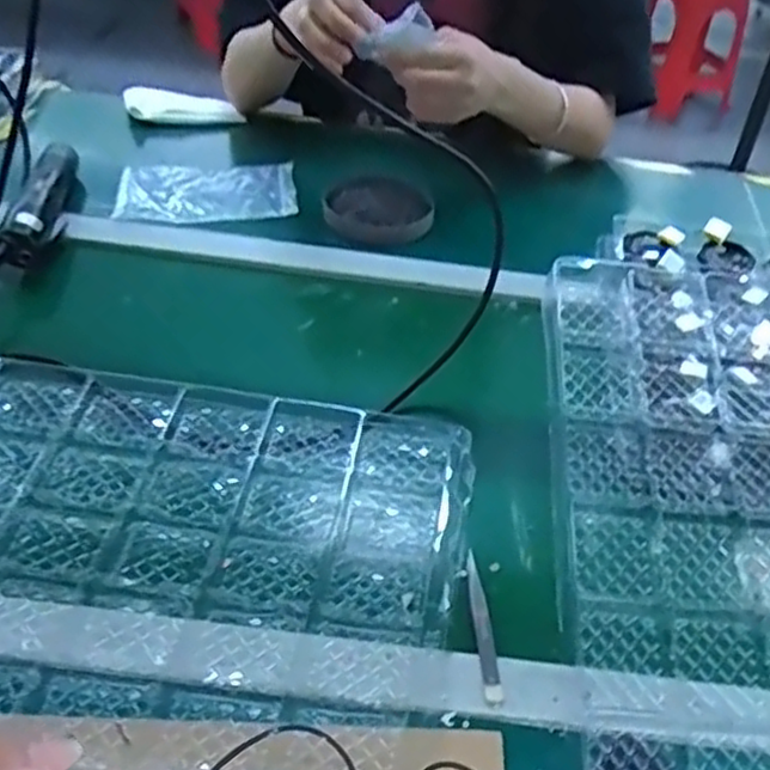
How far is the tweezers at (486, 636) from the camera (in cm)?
50.7
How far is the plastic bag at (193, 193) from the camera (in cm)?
81.5
